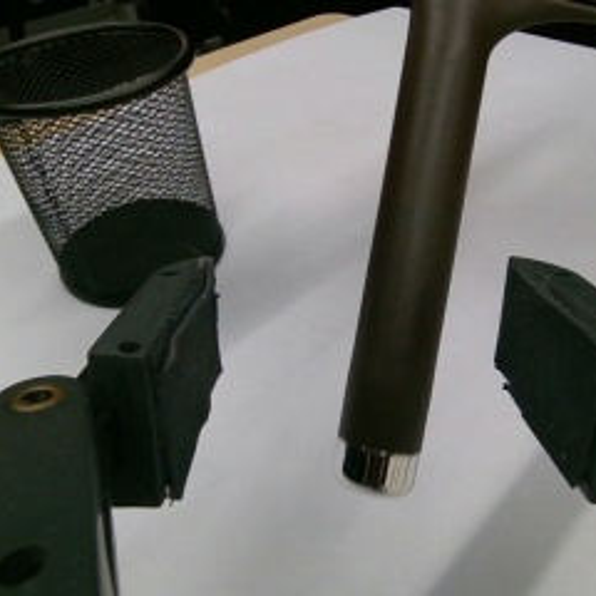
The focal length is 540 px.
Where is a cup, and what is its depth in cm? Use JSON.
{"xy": [130, 137], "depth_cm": 20.0}
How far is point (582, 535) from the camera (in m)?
0.166
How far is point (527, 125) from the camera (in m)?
0.362
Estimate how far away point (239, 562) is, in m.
0.165
